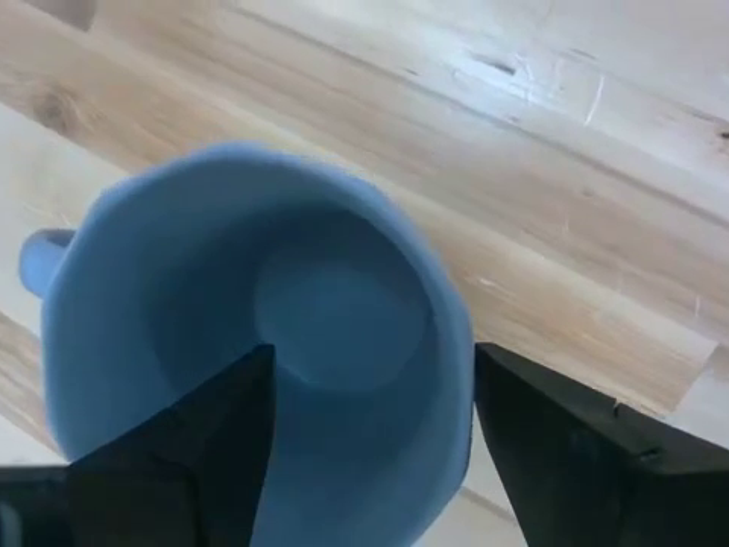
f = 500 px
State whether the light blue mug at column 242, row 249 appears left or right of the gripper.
Relative to my fingers, the light blue mug at column 242, row 249 is on my left.
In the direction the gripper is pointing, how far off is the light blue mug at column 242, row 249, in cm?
The remaining forward travel before the fingers are even with the light blue mug at column 242, row 249 is 5.0 cm.
